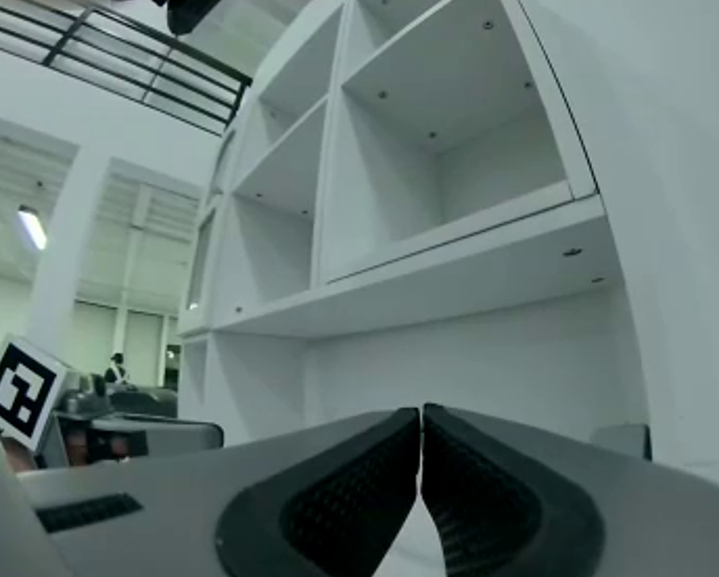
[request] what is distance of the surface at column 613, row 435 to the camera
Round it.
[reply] 0.29 metres
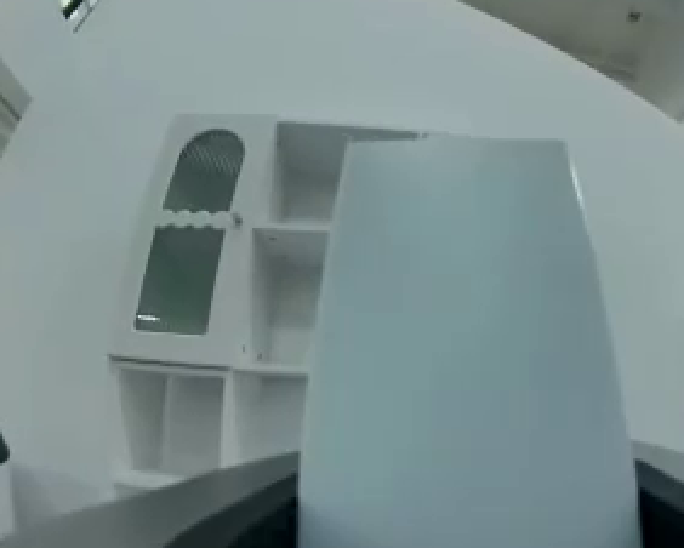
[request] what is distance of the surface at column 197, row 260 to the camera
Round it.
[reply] 0.87 metres
